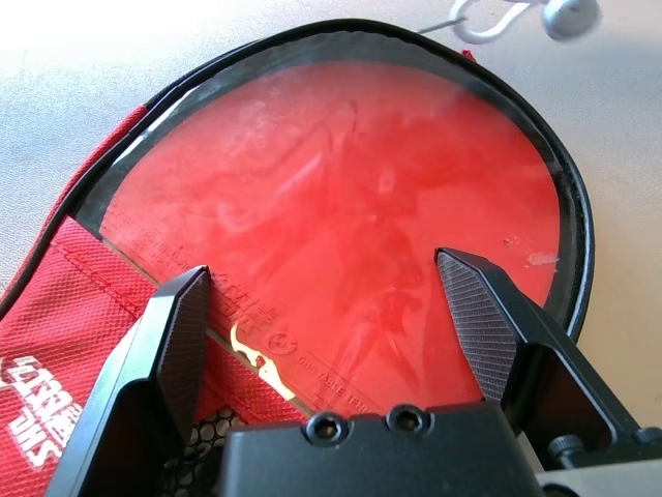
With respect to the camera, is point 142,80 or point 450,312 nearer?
point 450,312

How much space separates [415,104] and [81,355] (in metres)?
0.146

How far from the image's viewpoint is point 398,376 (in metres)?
0.117

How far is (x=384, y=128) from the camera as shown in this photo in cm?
15.8

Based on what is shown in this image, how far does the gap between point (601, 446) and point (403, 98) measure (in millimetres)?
135

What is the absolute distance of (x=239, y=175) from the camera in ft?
0.483

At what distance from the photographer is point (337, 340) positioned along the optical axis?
0.400ft

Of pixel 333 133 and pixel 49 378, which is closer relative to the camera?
pixel 49 378

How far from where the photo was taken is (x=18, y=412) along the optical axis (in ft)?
0.362

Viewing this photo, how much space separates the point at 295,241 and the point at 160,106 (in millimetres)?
80

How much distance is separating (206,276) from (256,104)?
3.14 inches

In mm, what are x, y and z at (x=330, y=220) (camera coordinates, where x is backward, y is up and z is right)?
(-140, 9, 2)

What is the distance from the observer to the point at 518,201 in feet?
0.485

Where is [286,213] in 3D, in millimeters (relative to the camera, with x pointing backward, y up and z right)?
(-140, 12, -13)

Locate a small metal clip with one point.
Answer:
(502, 28)

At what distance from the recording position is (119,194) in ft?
0.466

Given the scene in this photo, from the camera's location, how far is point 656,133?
0.175 m

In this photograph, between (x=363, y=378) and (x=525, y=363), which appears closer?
(x=525, y=363)

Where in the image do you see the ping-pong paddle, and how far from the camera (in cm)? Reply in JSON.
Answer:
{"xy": [342, 207], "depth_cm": 14.2}
